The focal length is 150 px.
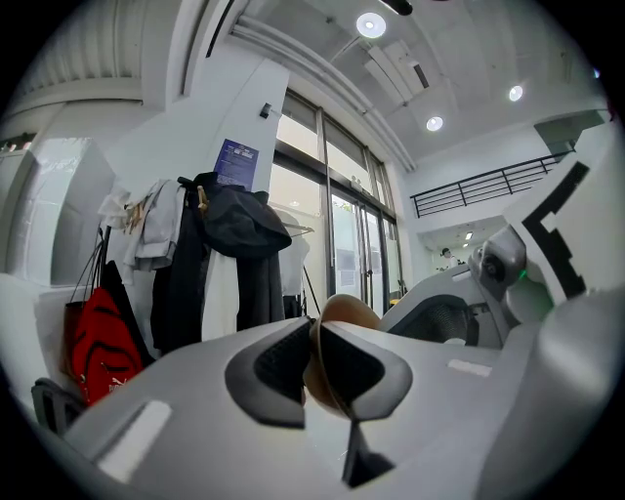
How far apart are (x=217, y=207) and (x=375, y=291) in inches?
109.08

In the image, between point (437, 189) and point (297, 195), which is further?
point (437, 189)

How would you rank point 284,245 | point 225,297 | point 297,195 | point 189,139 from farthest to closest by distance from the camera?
point 297,195
point 189,139
point 284,245
point 225,297

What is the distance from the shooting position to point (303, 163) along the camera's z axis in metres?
1.83

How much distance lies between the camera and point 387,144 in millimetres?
3622

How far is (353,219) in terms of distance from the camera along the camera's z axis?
2.50 m

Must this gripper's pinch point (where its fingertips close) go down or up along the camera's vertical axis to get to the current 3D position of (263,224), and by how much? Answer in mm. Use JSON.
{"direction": "up", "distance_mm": 148}

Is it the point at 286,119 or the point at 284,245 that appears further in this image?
the point at 286,119

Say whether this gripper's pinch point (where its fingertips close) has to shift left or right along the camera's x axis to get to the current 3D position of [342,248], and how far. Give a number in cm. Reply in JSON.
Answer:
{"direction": "right", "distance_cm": 47.5}

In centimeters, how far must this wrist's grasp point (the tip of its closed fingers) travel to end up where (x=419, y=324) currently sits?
8.4

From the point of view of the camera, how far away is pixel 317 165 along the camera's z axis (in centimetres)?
201.9

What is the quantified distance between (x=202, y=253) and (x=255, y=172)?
876 millimetres

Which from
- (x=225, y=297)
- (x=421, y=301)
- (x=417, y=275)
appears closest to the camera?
(x=421, y=301)

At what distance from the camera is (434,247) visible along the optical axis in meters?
4.68

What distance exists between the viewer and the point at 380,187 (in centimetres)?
372.7

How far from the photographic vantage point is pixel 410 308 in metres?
0.10

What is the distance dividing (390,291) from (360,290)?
115.6cm

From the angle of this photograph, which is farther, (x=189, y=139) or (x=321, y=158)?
(x=321, y=158)

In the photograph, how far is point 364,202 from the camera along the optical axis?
9.170 ft

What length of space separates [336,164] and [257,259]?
252.8cm

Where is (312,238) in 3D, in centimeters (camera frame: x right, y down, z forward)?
(2.2, -10.2, 184.6)

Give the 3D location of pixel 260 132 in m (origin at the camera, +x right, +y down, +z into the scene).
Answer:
(-0.479, -1.101, 1.155)

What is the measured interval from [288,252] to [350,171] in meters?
2.62

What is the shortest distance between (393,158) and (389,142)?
0.68 m

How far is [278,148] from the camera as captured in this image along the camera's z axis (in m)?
1.59

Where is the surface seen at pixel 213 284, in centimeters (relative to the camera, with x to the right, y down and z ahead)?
(-33.3, 13.1, 44.3)

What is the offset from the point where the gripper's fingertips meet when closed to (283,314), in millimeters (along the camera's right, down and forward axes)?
(-127, 254, 508)
